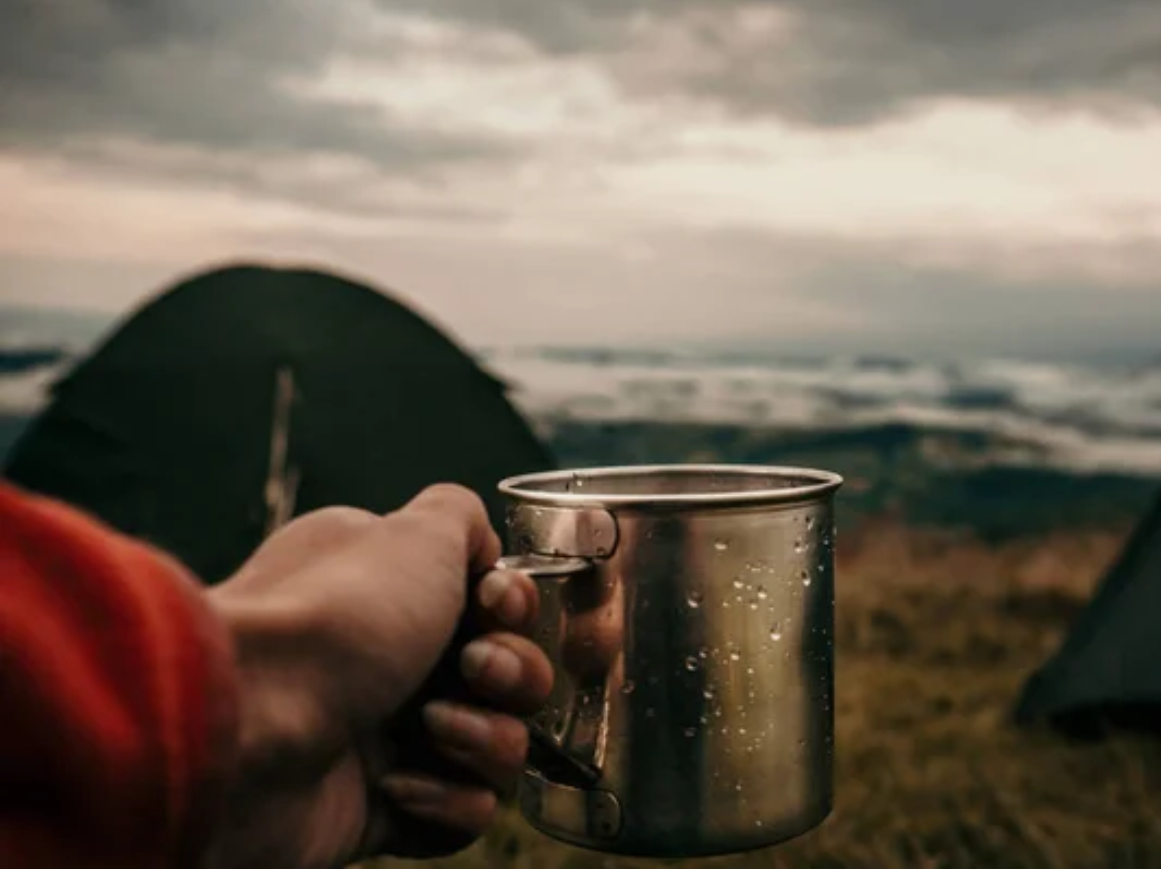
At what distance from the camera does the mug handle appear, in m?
0.448 m

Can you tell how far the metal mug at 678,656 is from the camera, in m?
0.430 m

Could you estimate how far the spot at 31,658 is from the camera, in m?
0.343 m

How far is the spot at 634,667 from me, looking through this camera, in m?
0.431 m

